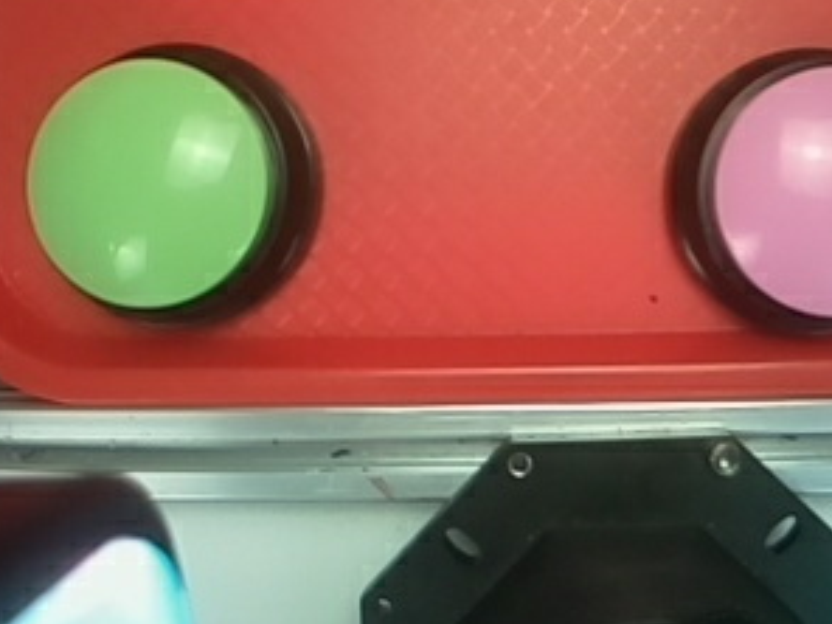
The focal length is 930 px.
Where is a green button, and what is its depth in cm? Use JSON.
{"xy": [153, 161], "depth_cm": 25.4}
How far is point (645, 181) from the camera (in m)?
0.290
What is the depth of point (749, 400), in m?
0.282
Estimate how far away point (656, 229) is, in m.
0.290
